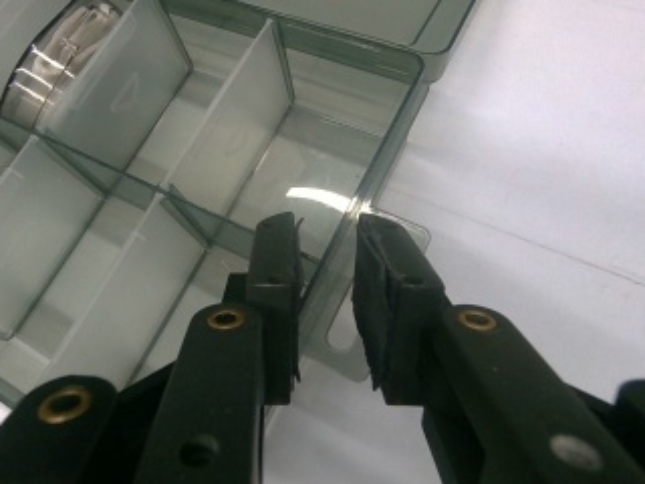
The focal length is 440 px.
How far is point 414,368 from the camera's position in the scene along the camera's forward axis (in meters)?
0.079

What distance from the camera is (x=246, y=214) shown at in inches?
6.15

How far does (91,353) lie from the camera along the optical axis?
114 millimetres

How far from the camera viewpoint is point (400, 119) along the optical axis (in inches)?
4.57

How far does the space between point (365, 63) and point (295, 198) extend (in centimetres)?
5.2

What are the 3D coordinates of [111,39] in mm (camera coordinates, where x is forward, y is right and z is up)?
(135, -67, 65)

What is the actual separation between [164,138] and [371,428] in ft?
0.423

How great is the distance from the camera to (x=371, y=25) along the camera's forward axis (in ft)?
0.585

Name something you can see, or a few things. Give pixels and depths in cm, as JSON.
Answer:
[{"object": "upright divider", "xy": [115, 85], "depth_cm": 14.4}]

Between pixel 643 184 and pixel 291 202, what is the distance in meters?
0.115

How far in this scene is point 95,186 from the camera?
0.151 meters

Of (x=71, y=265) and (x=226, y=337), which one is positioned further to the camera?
(x=71, y=265)

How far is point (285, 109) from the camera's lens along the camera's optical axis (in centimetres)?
16.4

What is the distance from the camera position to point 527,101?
16.1 centimetres

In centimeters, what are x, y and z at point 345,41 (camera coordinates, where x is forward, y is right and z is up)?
(12.2, 0.6, 5.6)

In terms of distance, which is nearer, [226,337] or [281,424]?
[226,337]

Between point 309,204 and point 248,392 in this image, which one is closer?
point 248,392

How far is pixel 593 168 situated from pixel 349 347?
0.100 metres
